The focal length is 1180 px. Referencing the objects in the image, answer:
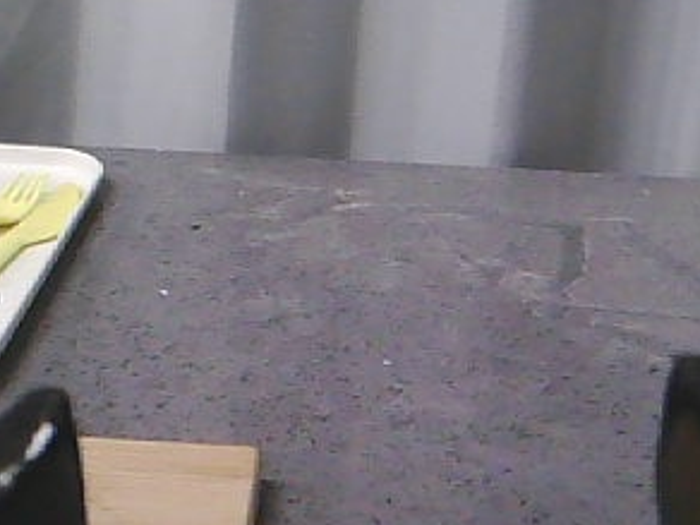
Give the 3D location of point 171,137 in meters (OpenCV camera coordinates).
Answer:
(-0.117, -0.082, 0.771)

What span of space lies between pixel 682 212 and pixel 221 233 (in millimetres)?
271

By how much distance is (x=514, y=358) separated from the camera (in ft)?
1.726

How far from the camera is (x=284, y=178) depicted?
0.708m

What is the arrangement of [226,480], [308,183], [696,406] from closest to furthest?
1. [696,406]
2. [226,480]
3. [308,183]

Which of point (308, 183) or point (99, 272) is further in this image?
point (308, 183)

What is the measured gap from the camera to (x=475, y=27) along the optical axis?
0.725m

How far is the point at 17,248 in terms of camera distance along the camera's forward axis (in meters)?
0.581

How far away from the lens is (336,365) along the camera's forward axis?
511 millimetres

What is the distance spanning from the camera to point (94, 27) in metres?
0.766

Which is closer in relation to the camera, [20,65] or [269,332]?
[269,332]

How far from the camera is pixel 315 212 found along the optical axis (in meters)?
0.661

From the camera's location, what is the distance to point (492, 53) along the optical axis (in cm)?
73.0

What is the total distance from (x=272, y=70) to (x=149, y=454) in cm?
37.8

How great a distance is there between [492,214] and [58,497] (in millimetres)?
583

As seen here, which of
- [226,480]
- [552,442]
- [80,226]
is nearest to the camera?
[226,480]

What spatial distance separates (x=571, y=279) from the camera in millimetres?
602

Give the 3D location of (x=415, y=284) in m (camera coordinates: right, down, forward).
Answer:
(0.033, 0.010, 0.587)

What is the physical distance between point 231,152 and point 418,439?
339 millimetres

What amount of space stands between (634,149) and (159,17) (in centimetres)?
31.8

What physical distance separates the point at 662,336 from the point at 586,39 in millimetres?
258

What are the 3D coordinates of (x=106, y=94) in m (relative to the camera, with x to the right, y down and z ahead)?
(-0.162, -0.112, 0.781)

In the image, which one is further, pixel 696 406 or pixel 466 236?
pixel 466 236
